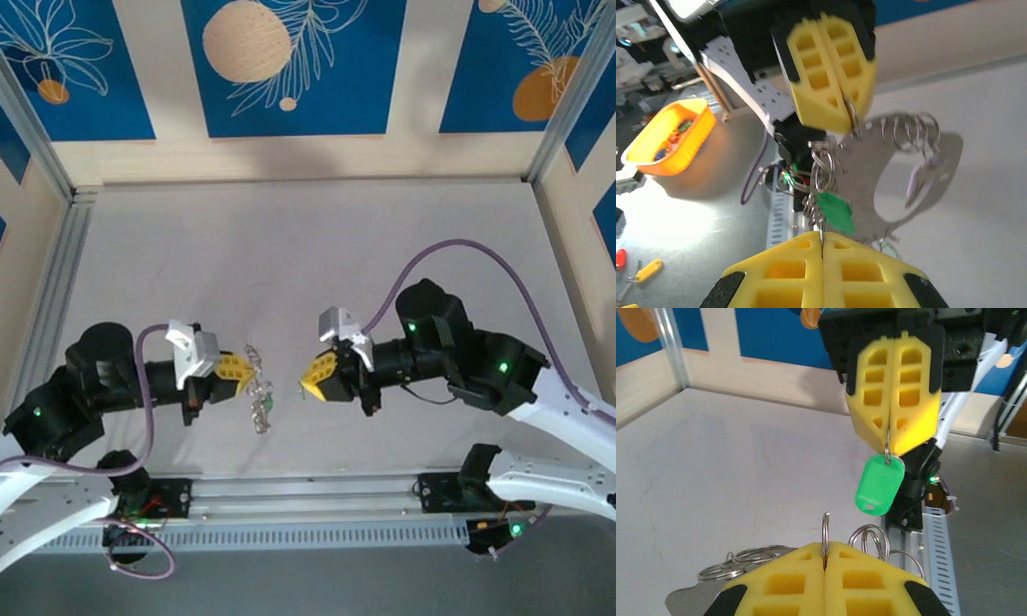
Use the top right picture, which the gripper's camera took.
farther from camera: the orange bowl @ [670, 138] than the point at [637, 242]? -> Yes
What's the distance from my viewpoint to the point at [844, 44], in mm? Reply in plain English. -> The depth of the point at [844, 44] is 139 millimeters.
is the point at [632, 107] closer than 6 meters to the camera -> Yes
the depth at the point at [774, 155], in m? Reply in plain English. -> The camera is separated from the point at [774, 155] by 0.59 meters.
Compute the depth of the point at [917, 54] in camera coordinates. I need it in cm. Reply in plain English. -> The depth of the point at [917, 54] is 69 centimeters.
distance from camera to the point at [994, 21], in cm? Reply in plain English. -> The depth of the point at [994, 21] is 63 centimeters.
